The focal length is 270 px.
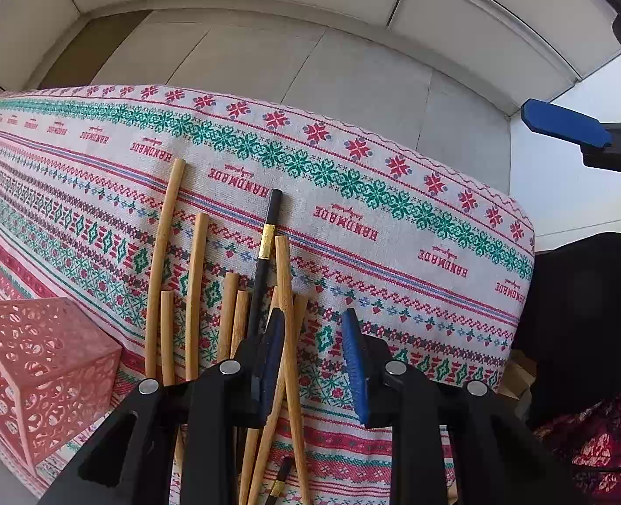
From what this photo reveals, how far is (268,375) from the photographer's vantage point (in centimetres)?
8.1

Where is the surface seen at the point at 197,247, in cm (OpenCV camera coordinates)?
(-7.4, -0.3, 16.8)

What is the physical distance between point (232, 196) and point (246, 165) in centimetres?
2.5

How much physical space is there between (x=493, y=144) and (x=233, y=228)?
77.0cm

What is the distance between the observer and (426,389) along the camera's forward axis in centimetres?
6.8

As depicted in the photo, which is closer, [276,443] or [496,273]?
[276,443]

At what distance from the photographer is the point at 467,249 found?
0.184 metres

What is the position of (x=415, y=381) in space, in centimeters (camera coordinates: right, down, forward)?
(3.2, 4.0, 7.2)

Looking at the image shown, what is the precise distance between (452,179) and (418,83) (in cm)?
58.7

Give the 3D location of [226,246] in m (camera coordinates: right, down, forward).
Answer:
(-0.057, -0.004, 0.175)

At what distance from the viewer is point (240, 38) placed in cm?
54.1

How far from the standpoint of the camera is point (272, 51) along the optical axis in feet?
1.788

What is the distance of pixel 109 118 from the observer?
17.6 cm

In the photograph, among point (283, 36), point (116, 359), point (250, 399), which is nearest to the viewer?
point (250, 399)

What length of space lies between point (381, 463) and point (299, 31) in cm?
87.5

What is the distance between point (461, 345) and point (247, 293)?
164 millimetres

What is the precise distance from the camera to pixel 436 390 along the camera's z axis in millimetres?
68

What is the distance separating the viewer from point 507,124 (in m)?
0.612

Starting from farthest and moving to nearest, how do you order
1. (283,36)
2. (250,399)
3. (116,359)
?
(283,36), (116,359), (250,399)

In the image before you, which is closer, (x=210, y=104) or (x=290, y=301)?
(x=290, y=301)

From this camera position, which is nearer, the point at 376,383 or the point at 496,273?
the point at 376,383

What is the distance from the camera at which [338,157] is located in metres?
0.187

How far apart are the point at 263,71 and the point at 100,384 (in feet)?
2.188
